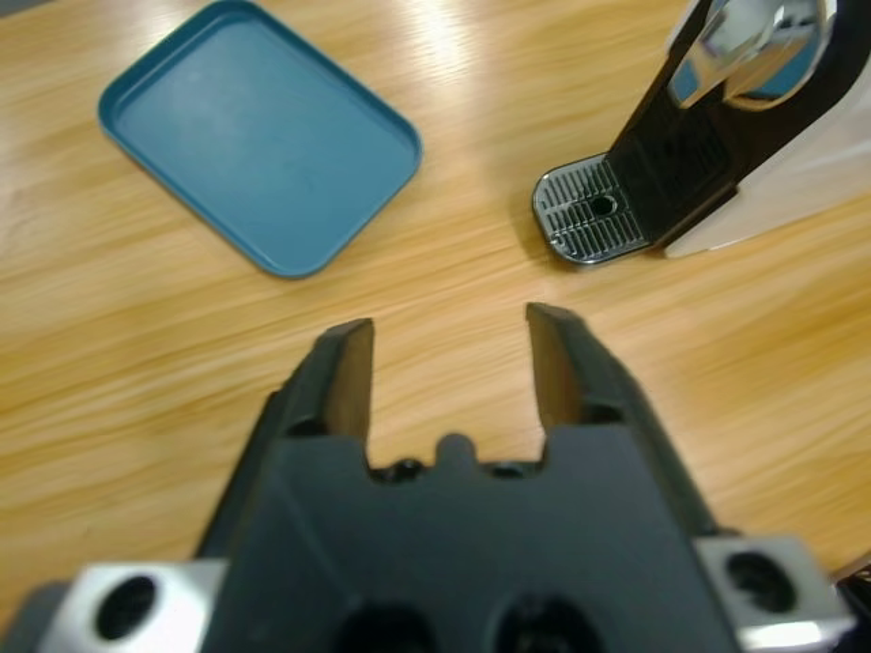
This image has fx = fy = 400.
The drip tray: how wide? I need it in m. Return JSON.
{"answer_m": 0.072}
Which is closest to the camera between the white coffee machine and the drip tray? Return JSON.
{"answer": "white coffee machine"}
